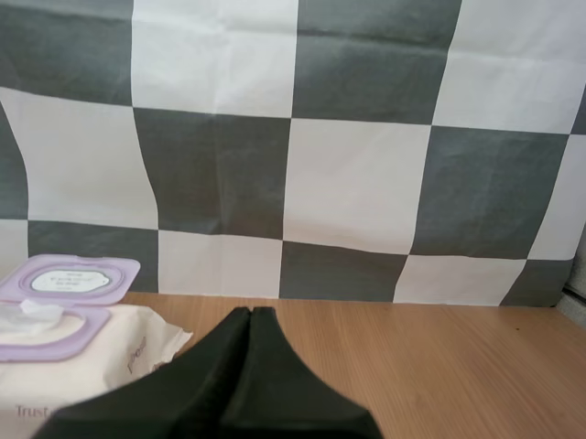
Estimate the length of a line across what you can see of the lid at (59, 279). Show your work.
True span ≈ 10.6 cm
Edges: (8, 277), (130, 284)
Span in pixels = sqrt((130 - 8)^2 + (284 - 277)^2) = 122 px
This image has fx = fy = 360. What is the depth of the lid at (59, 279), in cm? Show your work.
Distance from the camera = focal length * true span / span in pixels = 360 * 10.6 / 122 = 31.3 cm
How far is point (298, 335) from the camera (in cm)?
39.7
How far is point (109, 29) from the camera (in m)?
0.33
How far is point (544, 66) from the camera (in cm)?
37.4
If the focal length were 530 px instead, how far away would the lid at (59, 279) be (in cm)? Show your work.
Distance from the camera = focal length * true span / span in pixels = 530 * 10.6 / 122 = 46.0 cm
